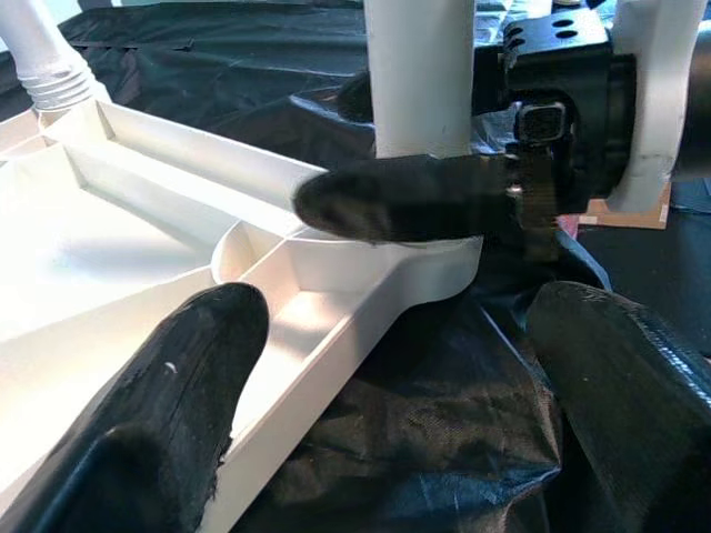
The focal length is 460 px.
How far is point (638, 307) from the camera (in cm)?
7.4
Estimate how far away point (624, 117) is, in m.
0.120
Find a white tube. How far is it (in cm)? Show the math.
Position in the image: (420, 39)
Opposite edges: (371, 78), (471, 78)
Span in pixels = 471 − 371 = 100 px
Physical span ≈ 3.2 cm
Distance from the camera = focal length × physical span / span in pixels = 460 × 3.2 / 100 = 14.7 cm
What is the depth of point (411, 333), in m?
0.179
